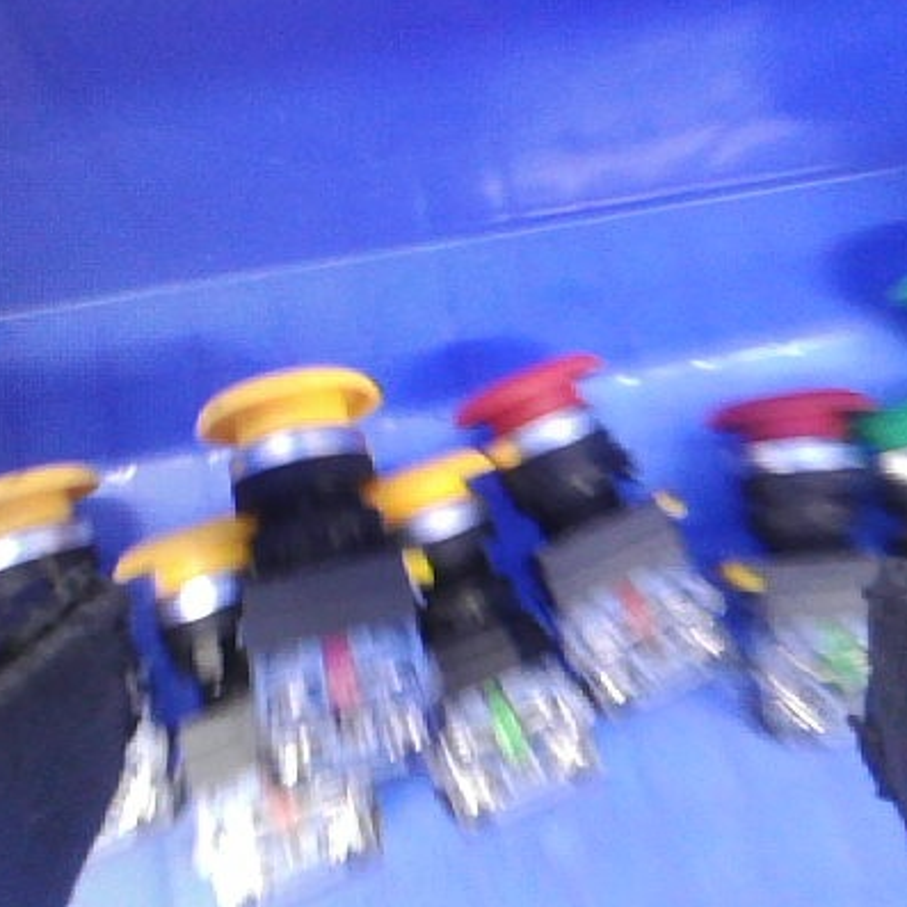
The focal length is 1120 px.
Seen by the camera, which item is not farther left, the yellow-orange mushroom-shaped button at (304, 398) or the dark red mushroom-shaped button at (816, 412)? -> the dark red mushroom-shaped button
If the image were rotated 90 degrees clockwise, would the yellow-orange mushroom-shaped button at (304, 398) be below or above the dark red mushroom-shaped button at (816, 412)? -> above
